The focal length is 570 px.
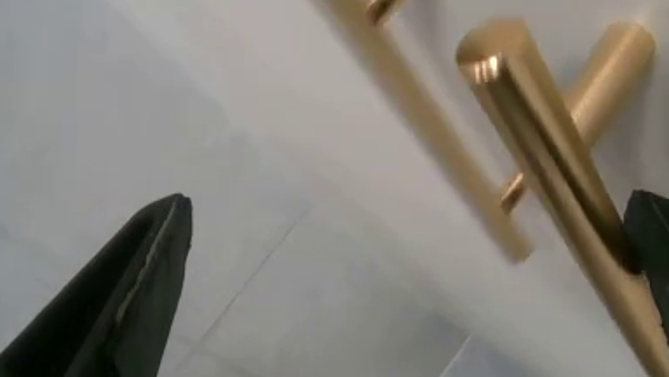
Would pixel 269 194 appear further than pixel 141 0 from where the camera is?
Yes

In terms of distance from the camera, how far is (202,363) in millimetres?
608

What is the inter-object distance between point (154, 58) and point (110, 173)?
104 mm

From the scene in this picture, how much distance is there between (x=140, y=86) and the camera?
1.571 feet

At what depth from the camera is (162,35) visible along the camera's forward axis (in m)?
0.454

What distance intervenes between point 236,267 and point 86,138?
19.1cm

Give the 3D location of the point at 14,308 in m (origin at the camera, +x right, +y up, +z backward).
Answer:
(-0.276, -0.104, -0.503)

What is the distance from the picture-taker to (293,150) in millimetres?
526

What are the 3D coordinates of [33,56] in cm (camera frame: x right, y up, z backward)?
(-22.2, 9.7, -44.2)

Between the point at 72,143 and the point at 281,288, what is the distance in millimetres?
257

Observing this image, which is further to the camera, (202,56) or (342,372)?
(342,372)

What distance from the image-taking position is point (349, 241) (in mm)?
635

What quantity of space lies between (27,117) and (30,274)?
138 millimetres

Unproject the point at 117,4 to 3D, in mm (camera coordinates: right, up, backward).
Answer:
(-164, 139, -452)

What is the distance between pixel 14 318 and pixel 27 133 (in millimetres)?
168

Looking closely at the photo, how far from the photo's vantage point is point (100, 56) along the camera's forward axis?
0.460m

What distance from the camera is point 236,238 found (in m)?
0.571

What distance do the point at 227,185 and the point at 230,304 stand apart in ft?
0.446

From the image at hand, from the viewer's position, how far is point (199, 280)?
0.573 meters

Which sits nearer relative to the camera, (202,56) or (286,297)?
(202,56)

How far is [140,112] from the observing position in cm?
48.7
